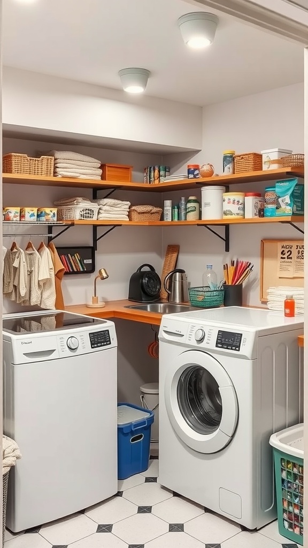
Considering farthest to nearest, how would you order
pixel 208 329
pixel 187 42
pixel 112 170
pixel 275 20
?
pixel 112 170 → pixel 208 329 → pixel 187 42 → pixel 275 20

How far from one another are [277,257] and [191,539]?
5.94ft

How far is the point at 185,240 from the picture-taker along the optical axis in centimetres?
437

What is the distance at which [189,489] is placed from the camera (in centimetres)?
304

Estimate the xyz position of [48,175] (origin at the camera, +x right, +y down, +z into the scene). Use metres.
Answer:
(-0.67, -0.62, 3.45)

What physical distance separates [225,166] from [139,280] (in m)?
1.13

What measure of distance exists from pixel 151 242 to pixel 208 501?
2.20m

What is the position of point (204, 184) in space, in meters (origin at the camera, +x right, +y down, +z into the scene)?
(0.35, -0.62, 3.77)

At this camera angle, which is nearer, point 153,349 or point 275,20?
point 275,20

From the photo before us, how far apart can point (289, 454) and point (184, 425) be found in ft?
2.13

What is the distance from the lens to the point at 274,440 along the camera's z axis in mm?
2709

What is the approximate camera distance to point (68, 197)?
391cm

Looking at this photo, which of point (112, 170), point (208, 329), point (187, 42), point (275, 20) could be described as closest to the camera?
point (275, 20)

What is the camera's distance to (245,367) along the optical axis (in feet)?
8.93

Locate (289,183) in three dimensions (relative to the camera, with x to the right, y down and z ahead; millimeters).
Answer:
(792, -527, 3184)

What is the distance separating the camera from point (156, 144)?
3.84 meters

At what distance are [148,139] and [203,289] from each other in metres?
1.11

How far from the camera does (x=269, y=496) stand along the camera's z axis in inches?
111

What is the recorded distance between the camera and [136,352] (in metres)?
4.39

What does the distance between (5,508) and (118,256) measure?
82.7 inches

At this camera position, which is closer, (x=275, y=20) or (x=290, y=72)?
(x=275, y=20)

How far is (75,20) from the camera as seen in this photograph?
2.45m

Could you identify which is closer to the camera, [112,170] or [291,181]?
[291,181]
